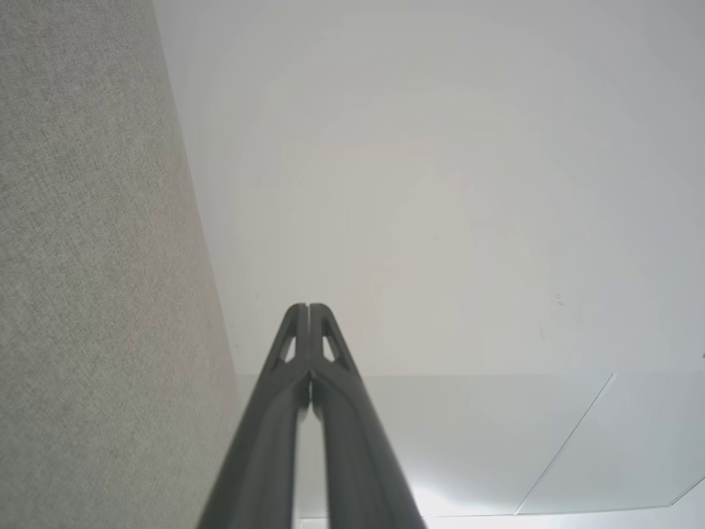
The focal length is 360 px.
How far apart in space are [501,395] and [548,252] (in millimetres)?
365

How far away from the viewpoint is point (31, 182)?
153 mm

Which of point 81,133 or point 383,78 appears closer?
point 81,133

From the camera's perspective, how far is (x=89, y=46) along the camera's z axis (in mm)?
194

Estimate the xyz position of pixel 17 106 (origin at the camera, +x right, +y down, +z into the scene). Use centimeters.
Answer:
(-15.3, -7.2, 14.3)

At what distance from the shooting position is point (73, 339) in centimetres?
18.0

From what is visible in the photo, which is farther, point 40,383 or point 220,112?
point 220,112

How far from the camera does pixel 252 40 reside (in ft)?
1.387

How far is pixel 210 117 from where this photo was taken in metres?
0.467

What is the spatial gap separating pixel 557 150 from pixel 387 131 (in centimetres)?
21.8

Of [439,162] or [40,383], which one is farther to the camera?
[439,162]

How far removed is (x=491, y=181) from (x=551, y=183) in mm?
78

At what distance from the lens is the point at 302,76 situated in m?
0.443

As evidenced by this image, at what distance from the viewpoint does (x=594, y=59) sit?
1.434ft

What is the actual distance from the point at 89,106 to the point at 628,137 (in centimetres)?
58.4

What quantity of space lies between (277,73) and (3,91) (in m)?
0.352

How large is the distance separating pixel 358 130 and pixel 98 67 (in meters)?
0.327

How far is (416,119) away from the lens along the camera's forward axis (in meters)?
0.473

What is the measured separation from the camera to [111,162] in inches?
8.48

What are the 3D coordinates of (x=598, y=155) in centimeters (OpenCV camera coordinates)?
(31.6, -14.1, 48.7)

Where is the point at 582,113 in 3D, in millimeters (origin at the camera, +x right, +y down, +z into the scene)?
(283, -186, 461)
